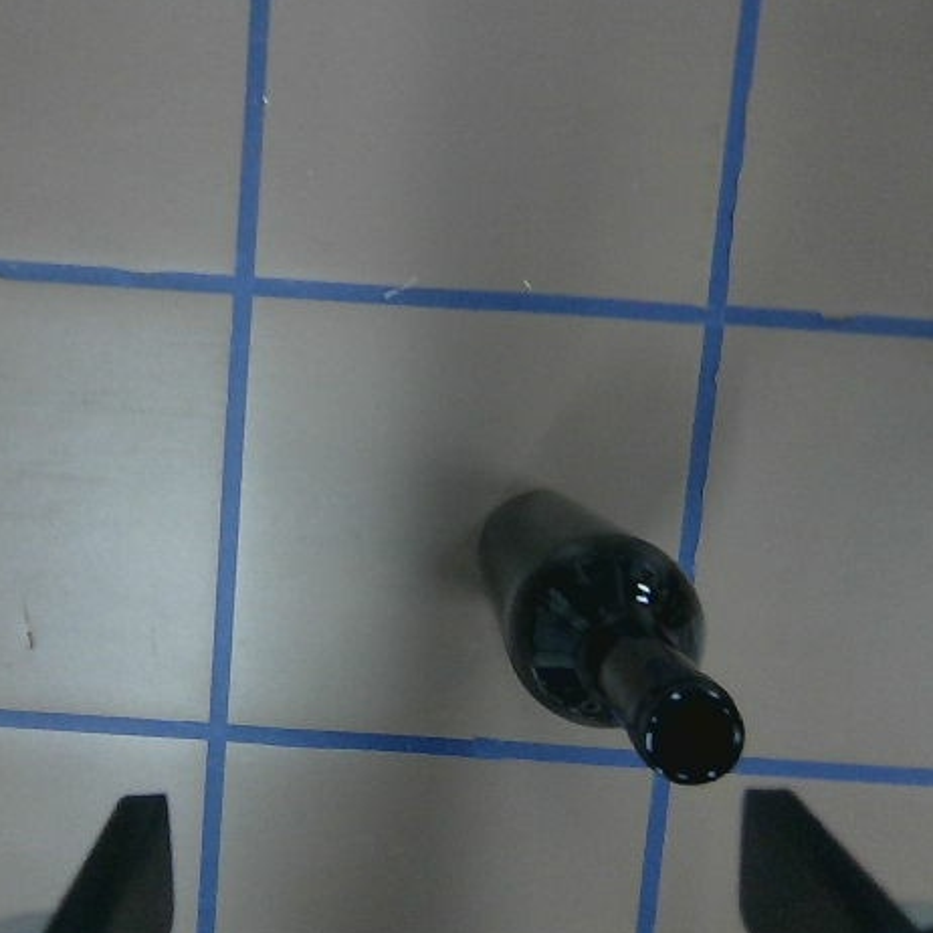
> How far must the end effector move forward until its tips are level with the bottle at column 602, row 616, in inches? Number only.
6.2
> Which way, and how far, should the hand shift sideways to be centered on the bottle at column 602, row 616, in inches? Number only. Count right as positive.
+2.5
